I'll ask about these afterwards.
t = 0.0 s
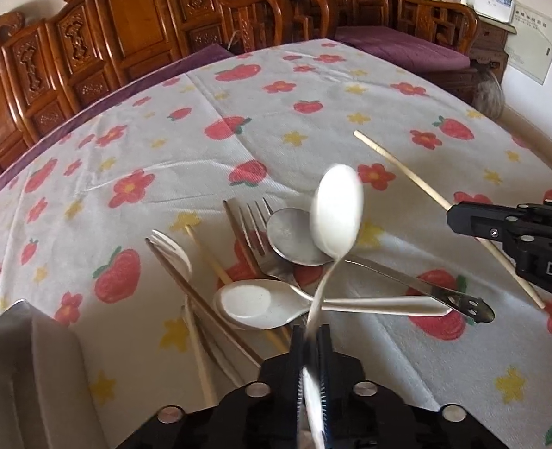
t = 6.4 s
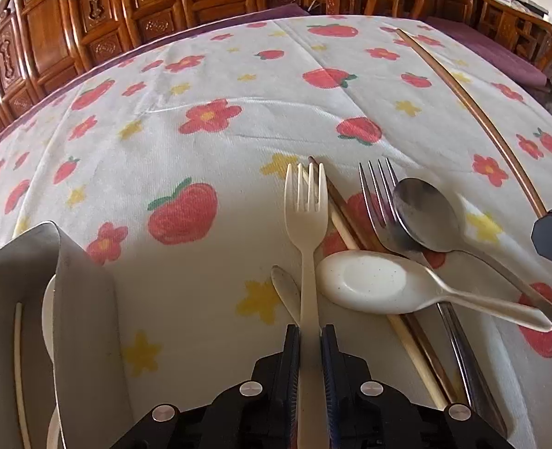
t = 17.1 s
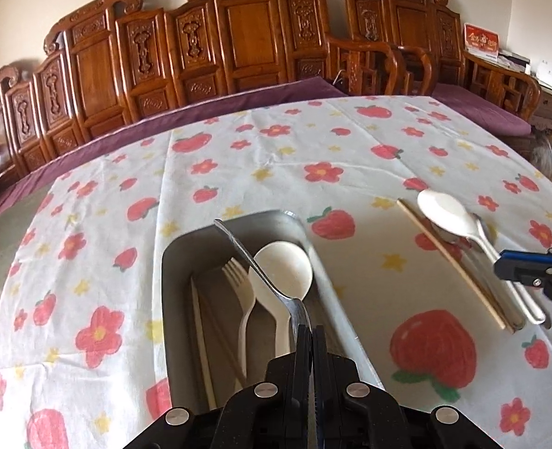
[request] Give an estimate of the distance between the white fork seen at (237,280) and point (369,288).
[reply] Around 121 millimeters.
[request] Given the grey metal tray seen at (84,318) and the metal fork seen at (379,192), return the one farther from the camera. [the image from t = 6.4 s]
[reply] The metal fork.
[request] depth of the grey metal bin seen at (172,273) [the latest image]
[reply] Around 235 millimeters.
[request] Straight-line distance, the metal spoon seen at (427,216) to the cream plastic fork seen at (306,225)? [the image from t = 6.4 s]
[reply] Around 71 millimeters.
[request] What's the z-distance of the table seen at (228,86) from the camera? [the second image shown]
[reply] Around 271 millimeters.
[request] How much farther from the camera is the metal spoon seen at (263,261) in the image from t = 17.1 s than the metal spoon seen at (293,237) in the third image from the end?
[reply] 60 millimeters.
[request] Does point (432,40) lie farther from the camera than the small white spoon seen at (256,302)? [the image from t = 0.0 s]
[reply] Yes.
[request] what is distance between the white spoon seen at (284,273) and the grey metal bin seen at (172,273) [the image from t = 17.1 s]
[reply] Around 99 millimeters.
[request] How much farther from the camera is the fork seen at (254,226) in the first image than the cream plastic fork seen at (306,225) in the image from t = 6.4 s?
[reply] 56 millimeters.
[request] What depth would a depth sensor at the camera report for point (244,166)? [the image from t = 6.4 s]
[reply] Around 196 millimeters.
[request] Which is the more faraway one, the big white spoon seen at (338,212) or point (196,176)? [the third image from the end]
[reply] Point (196,176).
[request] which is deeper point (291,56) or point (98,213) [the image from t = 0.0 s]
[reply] Point (291,56).
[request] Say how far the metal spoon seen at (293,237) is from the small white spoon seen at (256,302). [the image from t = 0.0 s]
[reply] Around 53 millimeters.
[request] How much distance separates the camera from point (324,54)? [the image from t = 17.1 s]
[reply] Around 1132 millimeters.
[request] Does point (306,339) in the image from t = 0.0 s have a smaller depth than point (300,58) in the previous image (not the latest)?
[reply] Yes.
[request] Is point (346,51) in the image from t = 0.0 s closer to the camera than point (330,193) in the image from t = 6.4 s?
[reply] No.
